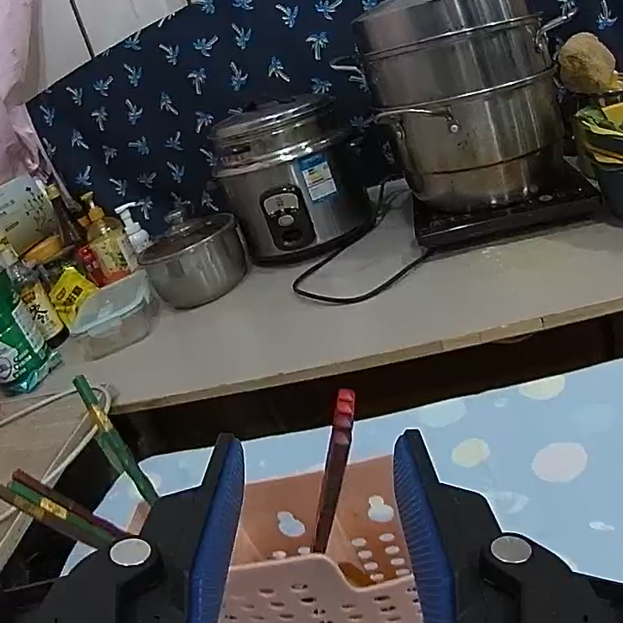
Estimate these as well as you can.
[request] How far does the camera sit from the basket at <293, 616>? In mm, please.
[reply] From the lens, the basket at <293, 616> is about 278 millimeters away.
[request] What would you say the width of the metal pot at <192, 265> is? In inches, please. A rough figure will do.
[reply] The metal pot at <192, 265> is approximately 7 inches in width.
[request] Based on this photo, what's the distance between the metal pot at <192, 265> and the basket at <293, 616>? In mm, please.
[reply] Measured point to point, the metal pot at <192, 265> and the basket at <293, 616> are 682 millimeters apart.
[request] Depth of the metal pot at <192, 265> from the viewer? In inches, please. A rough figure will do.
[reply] The metal pot at <192, 265> lies at roughly 35 inches from the camera.
